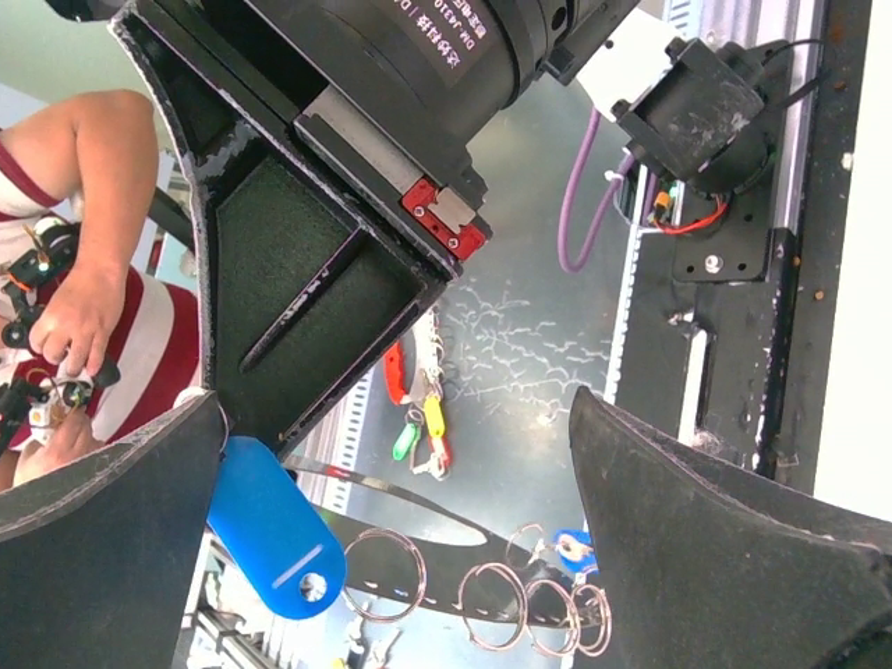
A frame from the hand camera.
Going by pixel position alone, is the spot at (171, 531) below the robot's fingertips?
Yes.
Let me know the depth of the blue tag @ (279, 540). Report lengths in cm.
13.7 cm.
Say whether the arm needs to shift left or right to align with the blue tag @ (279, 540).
Left.
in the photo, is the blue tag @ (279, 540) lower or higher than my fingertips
Lower.
